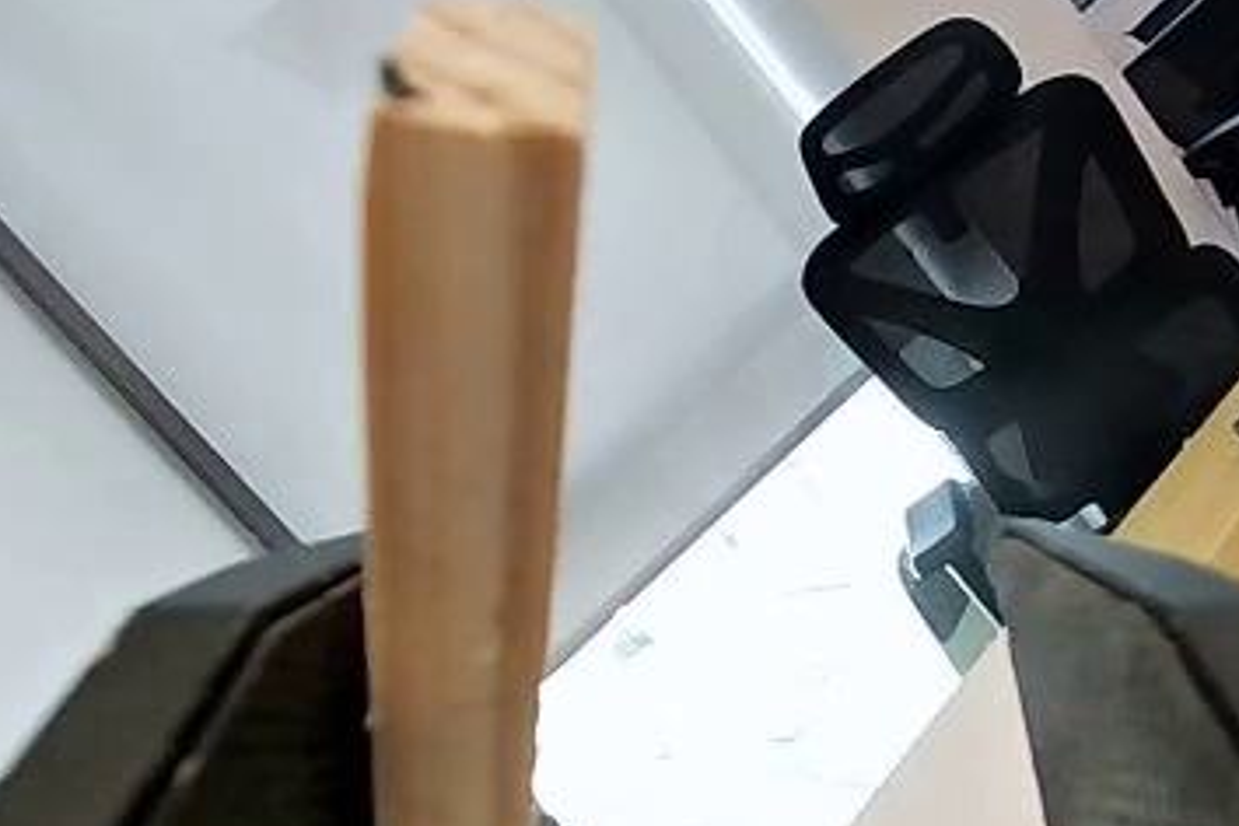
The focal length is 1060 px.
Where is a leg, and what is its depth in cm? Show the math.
Position in the image: (463, 635)
Edge pixels: (365, 624), (550, 638)
Size in pixels = sqrt((550 - 365)^2 + (638 - 624)^2) = 186 px
Actual size ≈ 1.2 cm
Depth = focal length * actual size / size in pixels = 1060 * 1.2 / 186 = 6.8 cm
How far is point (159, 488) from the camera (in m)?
1.410
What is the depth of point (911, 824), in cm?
61.5
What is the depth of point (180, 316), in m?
1.463
